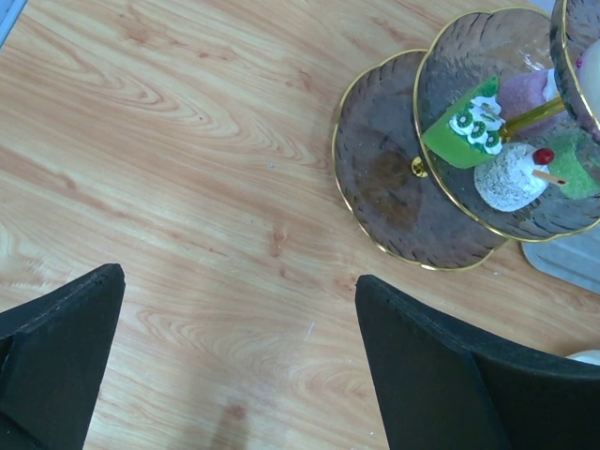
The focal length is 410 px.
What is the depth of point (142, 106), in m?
0.407
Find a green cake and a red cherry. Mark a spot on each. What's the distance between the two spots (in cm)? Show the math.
Green cake: pixel (460, 138), depth ~ 30.3 cm
Red cherry: pixel (544, 155), depth ~ 30.7 cm
Difference across the image ~ 6.8 cm
Depth difference = 30.7 - 30.3 = 0.4 cm
Straight-line distance = sqrt(difference across the image**2 + depth difference**2) = sqrt(6.8**2 + 0.4**2) = 6.8 cm
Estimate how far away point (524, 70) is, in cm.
34.5
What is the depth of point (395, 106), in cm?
43.7
